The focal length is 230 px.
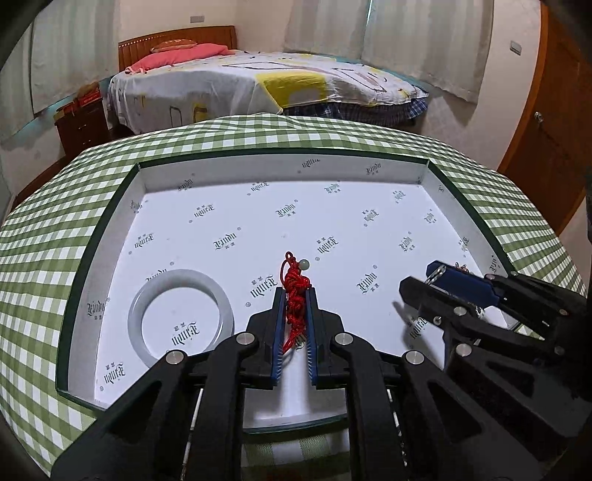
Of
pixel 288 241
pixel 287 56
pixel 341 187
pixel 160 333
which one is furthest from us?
pixel 287 56

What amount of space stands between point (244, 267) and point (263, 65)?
684 millimetres

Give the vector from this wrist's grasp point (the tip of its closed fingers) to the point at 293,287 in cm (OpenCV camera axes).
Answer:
(-0.1, -0.9, -0.9)

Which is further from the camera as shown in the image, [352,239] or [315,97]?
[315,97]

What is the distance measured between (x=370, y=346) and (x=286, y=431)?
0.152 feet

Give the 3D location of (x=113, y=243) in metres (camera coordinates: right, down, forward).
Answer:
(-0.143, 0.004, 0.136)

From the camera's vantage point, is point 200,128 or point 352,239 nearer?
point 352,239

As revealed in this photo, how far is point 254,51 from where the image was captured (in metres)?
1.767

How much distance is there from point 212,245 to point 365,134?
1.246ft

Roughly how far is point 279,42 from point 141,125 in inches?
63.02

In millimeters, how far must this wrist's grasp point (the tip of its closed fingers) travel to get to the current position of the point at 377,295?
58

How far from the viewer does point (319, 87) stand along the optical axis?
477mm

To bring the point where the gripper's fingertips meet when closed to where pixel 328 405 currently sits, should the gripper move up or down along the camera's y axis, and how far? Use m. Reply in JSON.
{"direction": "down", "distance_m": 0.054}

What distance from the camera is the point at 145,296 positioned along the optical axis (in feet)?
0.394

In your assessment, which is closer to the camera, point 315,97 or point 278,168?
point 278,168

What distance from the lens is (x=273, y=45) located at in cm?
163.6

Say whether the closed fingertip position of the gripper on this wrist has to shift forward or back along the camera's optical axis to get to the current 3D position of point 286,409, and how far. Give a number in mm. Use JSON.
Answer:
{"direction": "back", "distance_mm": 37}

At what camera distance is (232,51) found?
1.613m

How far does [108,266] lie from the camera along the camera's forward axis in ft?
0.412

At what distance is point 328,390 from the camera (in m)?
0.102

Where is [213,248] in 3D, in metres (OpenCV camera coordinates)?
(-0.061, 0.007, 0.159)

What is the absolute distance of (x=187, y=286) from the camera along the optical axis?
13.4cm

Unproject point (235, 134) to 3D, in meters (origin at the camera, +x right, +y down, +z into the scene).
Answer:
(-0.082, -0.141, 0.280)

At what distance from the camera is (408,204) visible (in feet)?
0.719

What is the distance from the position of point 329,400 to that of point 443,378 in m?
0.069

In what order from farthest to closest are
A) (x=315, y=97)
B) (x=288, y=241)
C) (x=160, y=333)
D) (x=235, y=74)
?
(x=315, y=97), (x=235, y=74), (x=288, y=241), (x=160, y=333)

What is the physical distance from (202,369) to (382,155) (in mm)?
241
